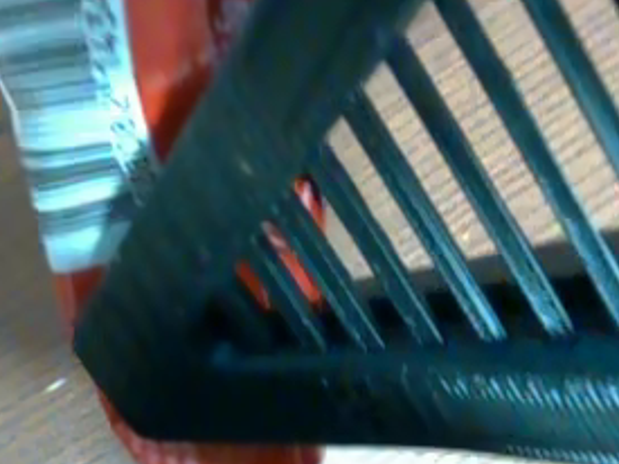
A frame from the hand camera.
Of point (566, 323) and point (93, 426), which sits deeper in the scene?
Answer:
Point (93, 426).
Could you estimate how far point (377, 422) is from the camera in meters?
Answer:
About 0.067 m.
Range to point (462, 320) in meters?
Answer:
About 0.070 m.
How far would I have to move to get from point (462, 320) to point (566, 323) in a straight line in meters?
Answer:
About 0.009 m.
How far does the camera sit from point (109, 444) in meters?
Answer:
About 0.182 m.
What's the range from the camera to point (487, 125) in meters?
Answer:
About 0.213 m.
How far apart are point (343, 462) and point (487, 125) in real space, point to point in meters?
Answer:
About 0.102 m.
